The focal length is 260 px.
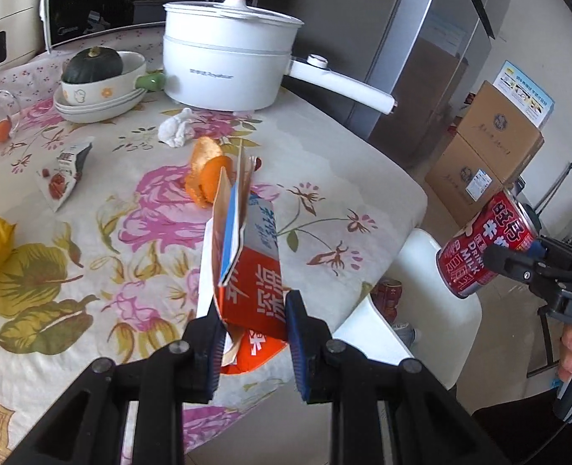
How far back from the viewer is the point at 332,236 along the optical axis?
28.1 centimetres

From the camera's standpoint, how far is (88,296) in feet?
0.542

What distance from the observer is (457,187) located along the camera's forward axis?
3.133ft

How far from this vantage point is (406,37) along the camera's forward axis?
37.4 cm

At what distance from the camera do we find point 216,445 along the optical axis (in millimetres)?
337

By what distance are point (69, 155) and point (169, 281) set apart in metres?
0.199

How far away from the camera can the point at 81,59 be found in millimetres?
222

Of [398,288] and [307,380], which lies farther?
[398,288]

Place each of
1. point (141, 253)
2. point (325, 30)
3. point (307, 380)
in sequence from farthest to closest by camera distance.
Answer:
point (325, 30)
point (141, 253)
point (307, 380)

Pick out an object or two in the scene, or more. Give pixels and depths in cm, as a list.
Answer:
- torn snack wrapper (66,171): 21.2 cm
- white electric pot (225,66): 30.3 cm
- floral tablecloth (330,171): 35.8 cm
- crumpled white tissue (177,129): 29.1 cm
- dark squash (93,66): 23.4 cm

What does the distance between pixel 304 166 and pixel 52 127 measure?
0.415 metres

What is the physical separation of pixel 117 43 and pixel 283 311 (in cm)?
57.3

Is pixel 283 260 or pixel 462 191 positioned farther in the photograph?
pixel 462 191

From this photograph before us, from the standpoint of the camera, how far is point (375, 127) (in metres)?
0.546

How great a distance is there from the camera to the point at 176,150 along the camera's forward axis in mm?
299

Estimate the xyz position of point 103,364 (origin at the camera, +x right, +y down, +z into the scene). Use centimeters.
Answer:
(-5.6, 4.2, 5.8)

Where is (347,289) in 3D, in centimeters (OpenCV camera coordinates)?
(6.0, 5.5, 24.3)

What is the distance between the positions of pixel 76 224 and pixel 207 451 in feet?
1.417
